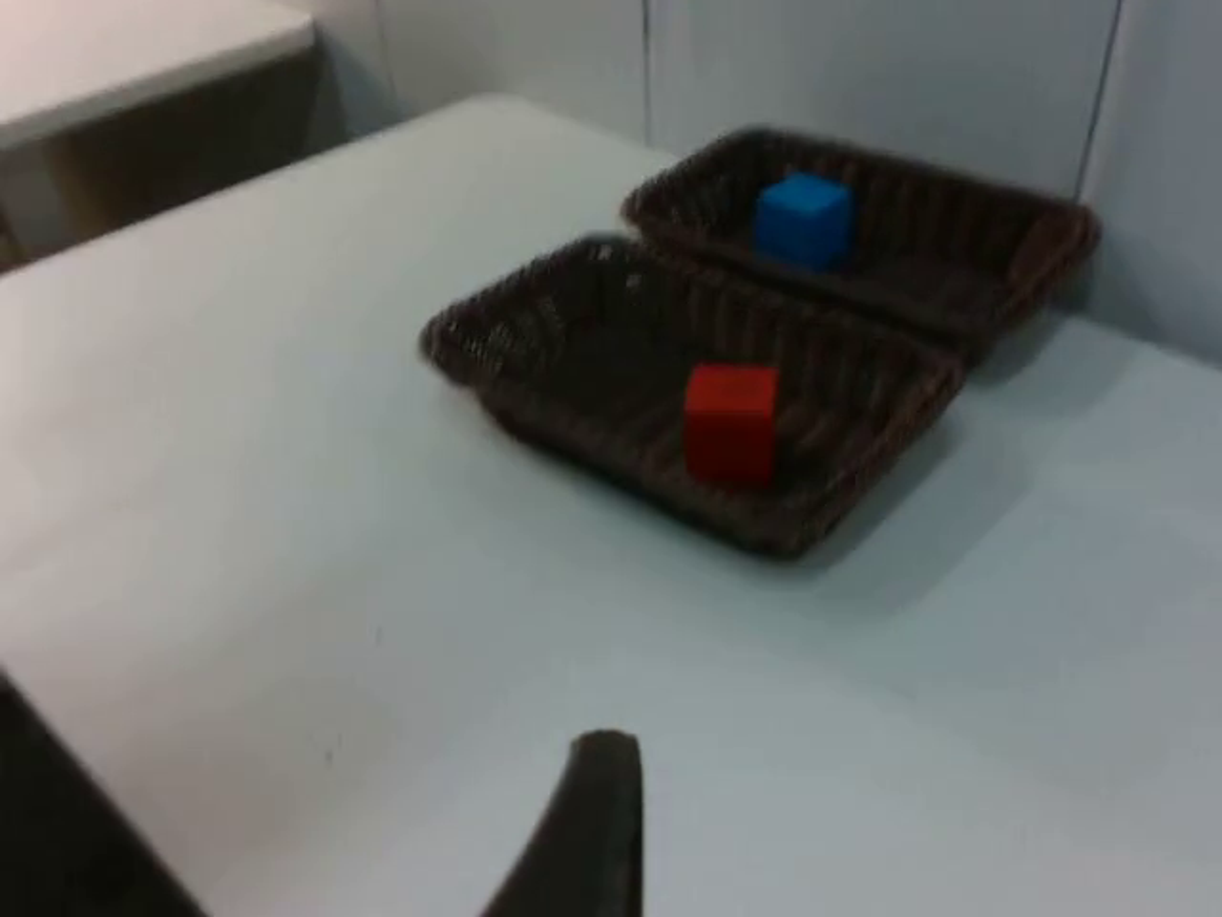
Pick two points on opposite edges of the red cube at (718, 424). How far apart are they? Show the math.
True size ≈ 4.9 cm
Edges: (684, 423), (773, 427)
Size in pixels = √((773 - 684)² + (427 - 423)²) = 89 px
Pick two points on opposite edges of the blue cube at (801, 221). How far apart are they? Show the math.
True size ≈ 6.8 cm
Edges: (755, 218), (850, 225)
Size in pixels = √((850 - 755)² + (225 - 218)²) = 95 px
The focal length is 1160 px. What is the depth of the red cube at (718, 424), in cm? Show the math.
Distance = focal length · true size / size in pixels = 1160 · 4.9 / 89 = 63.9 cm
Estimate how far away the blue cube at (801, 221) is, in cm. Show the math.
Distance = focal length · true size / size in pixels = 1160 · 6.8 / 95 = 83.0 cm
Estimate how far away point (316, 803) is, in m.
0.521
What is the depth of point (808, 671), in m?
0.571
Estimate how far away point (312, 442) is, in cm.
73.2
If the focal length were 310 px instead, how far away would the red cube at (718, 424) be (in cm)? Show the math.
Distance = focal length · true size / size in pixels = 310 · 4.9 / 89 = 17.1 cm
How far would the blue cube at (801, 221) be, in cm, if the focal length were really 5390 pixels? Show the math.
Distance = focal length · true size / size in pixels = 5390 · 6.8 / 95 = 385.8 cm
